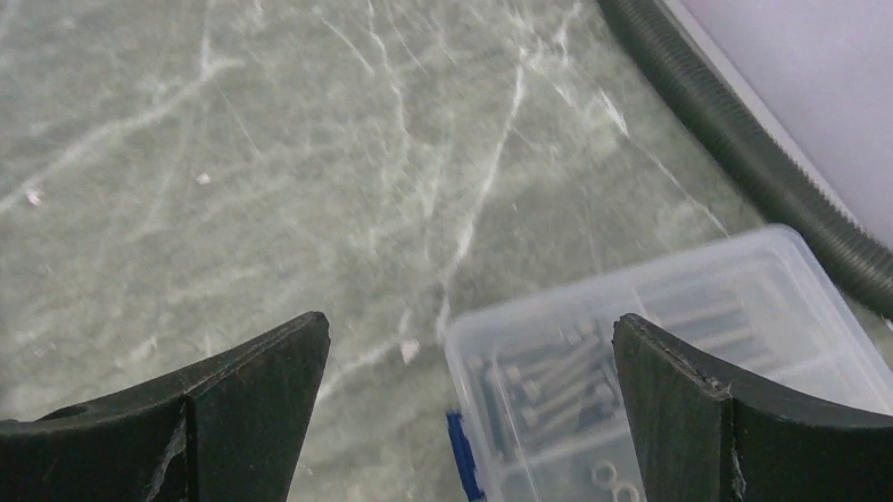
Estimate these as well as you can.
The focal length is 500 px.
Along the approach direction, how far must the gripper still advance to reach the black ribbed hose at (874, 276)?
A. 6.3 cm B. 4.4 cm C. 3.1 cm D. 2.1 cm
B
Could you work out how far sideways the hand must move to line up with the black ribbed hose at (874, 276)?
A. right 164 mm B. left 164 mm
A
